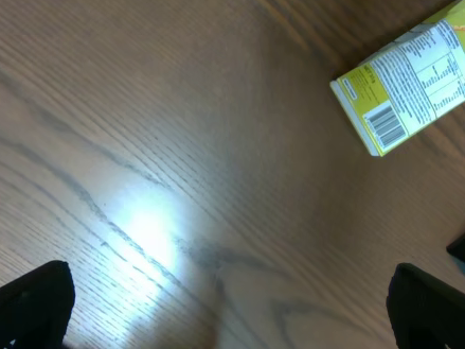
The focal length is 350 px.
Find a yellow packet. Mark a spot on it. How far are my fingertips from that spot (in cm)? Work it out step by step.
Where the fingertips would meet: at (224, 280), depth: about 9.5 cm
Yellow packet: at (454, 55), depth: about 28.7 cm
Ahead = object depth - fingertip depth = 28.7 - 9.5 = 19.2 cm
Right of the fingertips: about 19.2 cm
Down from the fingertips: about -12.1 cm
Straight-line distance = sqrt(ahead^2 + right^2 + down^2) = sqrt(19.2^2 + 19.2^2 + (-12.1)^2) = 29.7 cm
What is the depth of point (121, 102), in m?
0.32
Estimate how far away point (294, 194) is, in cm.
33.4
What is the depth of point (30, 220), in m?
0.34
